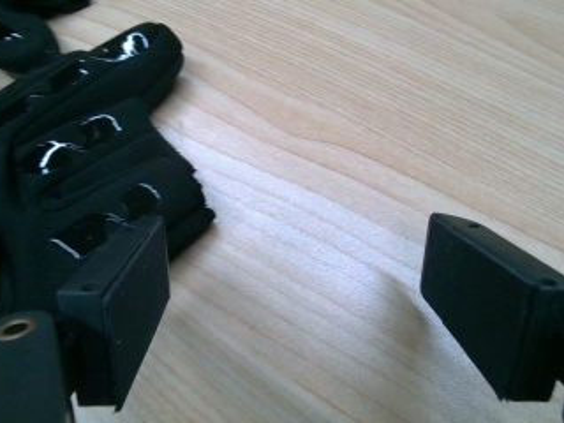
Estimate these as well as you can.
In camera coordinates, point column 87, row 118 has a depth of 130 mm.
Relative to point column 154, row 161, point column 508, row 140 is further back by 22 mm.
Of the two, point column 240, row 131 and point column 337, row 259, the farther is point column 240, row 131.
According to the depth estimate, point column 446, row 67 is 165 mm from the camera.
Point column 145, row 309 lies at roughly 74 mm from the camera.
